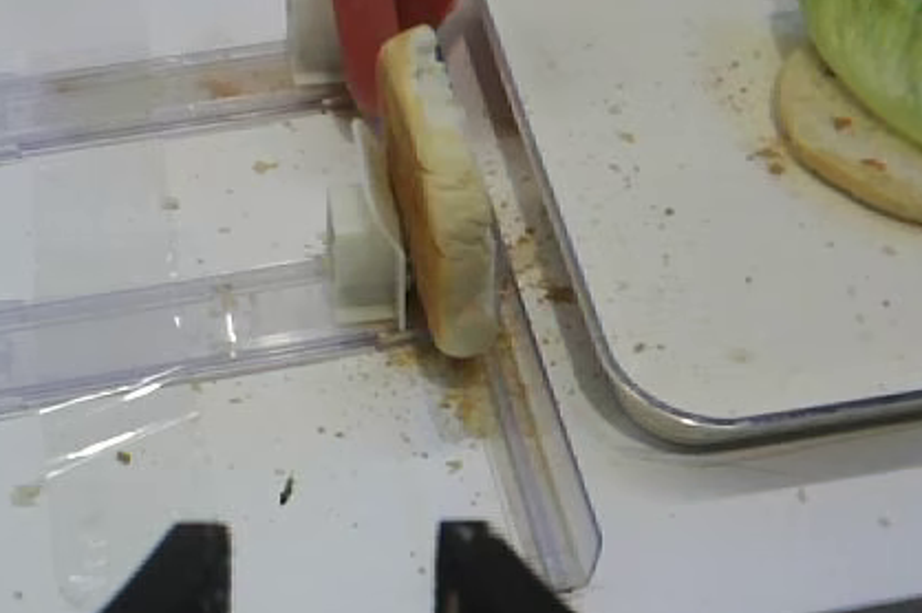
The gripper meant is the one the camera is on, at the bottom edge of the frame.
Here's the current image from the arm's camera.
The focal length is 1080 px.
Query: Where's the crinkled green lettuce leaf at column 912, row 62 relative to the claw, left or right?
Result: Right
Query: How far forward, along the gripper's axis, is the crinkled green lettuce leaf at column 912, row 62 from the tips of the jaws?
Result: Approximately 24.2 centimeters
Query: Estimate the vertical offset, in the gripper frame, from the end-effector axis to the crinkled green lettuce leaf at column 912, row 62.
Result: Up: 2.9 centimeters
